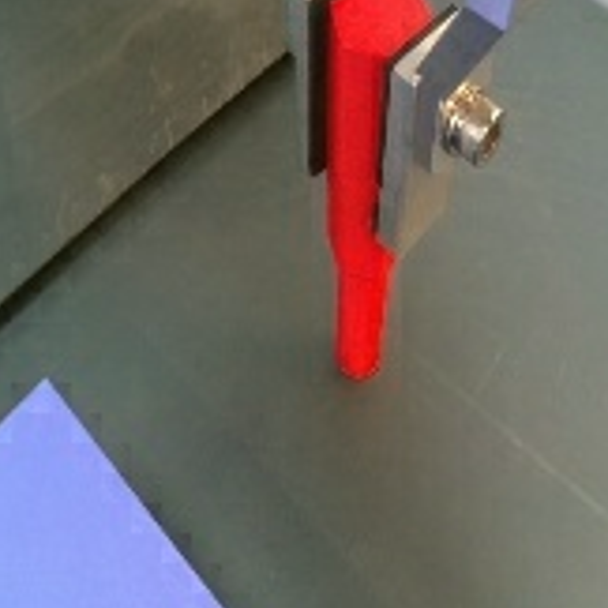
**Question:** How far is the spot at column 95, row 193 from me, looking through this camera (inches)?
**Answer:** 8.9

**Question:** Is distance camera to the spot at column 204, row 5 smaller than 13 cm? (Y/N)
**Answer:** N

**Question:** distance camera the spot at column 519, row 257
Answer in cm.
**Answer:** 21.8

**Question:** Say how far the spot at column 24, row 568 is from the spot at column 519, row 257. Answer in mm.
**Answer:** 177

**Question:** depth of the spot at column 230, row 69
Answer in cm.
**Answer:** 25.8

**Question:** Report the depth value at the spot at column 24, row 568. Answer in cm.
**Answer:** 11.8

